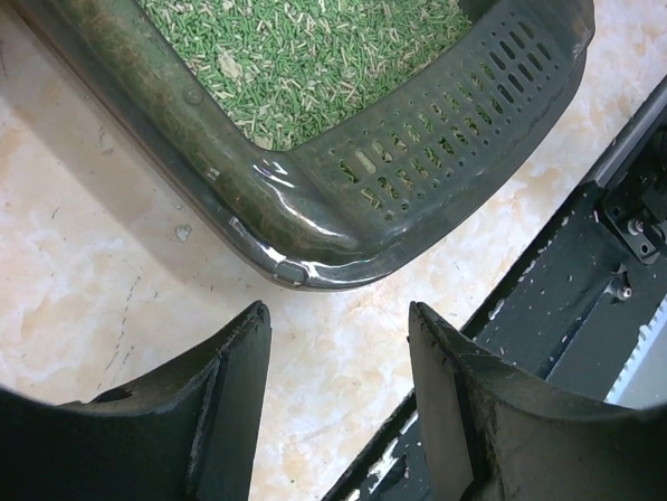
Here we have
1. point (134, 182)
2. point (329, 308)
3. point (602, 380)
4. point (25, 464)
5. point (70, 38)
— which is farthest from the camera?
point (602, 380)

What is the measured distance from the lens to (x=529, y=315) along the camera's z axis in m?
0.31

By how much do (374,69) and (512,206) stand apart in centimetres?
13.8

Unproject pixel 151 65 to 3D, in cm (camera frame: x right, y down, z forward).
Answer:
(-6.7, -6.8, 16.1)

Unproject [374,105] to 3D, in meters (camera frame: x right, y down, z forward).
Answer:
(0.019, -0.068, 0.205)

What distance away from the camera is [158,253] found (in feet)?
0.76

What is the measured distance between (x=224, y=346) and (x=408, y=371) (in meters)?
0.19

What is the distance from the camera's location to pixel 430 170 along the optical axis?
0.677ft

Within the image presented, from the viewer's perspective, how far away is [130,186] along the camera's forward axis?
23.1cm

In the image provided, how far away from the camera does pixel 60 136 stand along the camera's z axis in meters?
0.22

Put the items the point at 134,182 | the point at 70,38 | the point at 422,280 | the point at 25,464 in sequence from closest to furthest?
1. the point at 25,464
2. the point at 70,38
3. the point at 134,182
4. the point at 422,280

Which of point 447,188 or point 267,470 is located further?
point 267,470

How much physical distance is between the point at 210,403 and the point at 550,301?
0.972 ft

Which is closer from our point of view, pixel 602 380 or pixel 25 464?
pixel 25 464

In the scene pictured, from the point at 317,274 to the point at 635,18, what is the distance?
399mm

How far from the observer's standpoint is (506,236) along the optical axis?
0.31 m

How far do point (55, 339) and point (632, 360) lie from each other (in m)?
0.39

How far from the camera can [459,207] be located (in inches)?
8.50

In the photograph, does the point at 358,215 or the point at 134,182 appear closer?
the point at 358,215

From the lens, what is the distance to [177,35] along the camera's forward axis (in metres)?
0.20

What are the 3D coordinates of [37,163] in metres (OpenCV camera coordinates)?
(-0.148, -0.043, 0.218)

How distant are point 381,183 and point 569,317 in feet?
0.69

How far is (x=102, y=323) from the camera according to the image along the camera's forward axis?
22.0cm
